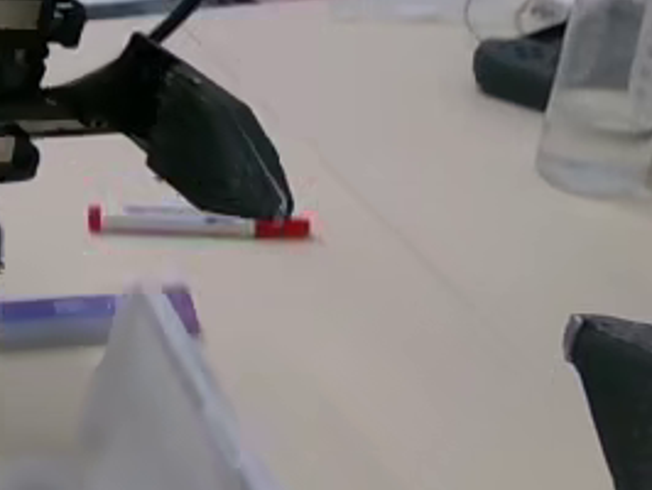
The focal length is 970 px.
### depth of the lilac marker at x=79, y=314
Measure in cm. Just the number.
44.9

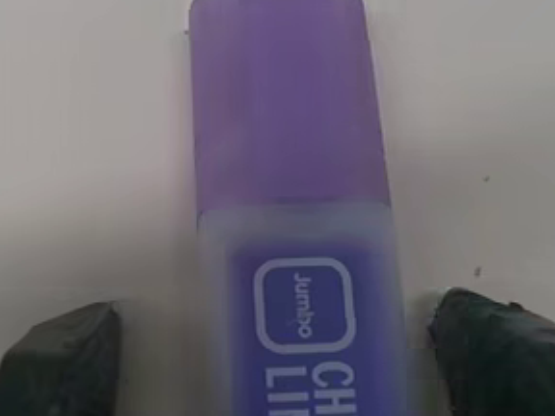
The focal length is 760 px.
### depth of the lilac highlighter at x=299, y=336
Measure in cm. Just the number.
9.0

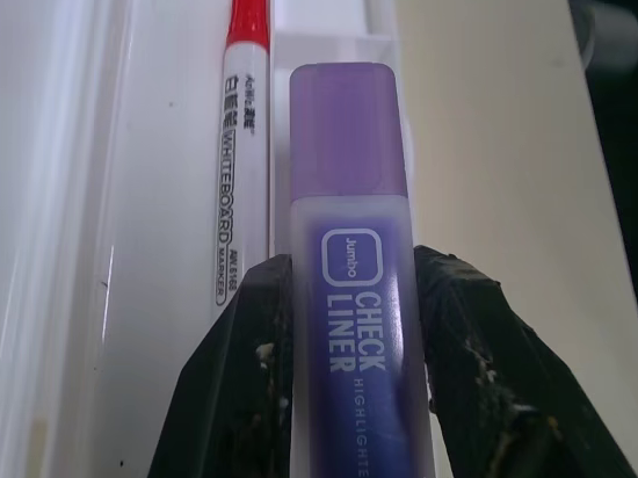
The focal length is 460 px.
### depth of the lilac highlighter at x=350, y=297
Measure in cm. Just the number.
8.2

